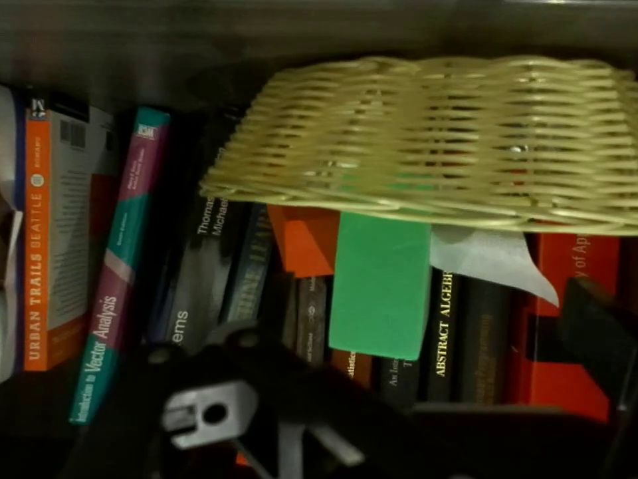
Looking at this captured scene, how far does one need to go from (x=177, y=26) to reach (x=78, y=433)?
1.766ft

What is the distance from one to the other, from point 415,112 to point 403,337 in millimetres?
90

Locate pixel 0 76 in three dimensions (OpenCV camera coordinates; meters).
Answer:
(-0.177, -0.091, 0.280)

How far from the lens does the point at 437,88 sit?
0.190 metres

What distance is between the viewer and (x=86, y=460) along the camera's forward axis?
0.080 metres

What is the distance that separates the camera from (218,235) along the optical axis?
33.2 centimetres

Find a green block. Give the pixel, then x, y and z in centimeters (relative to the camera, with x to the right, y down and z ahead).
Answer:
(379,287), at (2.5, 1.9, 19.8)

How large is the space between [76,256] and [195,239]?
86 mm

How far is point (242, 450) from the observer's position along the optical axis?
111 mm

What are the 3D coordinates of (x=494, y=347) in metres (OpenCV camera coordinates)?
(0.118, 0.073, 0.323)

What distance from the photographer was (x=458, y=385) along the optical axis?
1.082 feet

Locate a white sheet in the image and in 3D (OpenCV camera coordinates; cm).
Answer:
(492, 259), at (7.9, 0.9, 21.9)

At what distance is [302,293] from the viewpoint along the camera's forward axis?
0.359 metres

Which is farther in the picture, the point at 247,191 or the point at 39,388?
the point at 39,388

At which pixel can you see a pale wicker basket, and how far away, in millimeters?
[446, 142], 177 millimeters

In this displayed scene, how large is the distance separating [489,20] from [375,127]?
54 millimetres

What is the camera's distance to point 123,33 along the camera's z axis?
0.200m

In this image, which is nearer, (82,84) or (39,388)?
(82,84)

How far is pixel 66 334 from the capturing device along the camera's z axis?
0.333 meters

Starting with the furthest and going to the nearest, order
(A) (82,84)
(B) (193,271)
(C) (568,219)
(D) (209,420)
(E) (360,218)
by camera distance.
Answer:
1. (B) (193,271)
2. (A) (82,84)
3. (E) (360,218)
4. (C) (568,219)
5. (D) (209,420)
